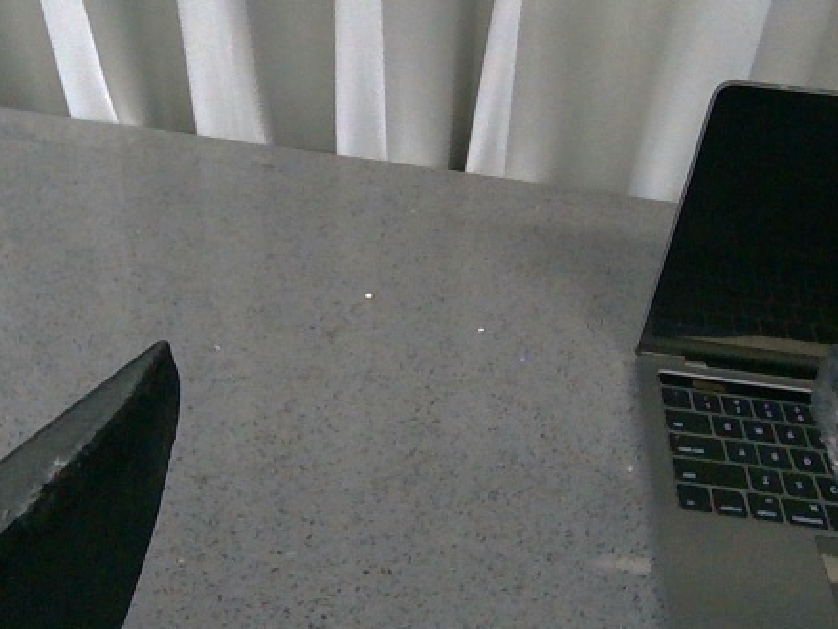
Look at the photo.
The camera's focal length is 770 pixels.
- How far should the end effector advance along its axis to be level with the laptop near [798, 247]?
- Approximately 29.1 cm
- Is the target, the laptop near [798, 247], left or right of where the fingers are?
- Right
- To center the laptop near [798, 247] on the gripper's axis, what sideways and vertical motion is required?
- Right by 21.0 cm and down by 16.6 cm
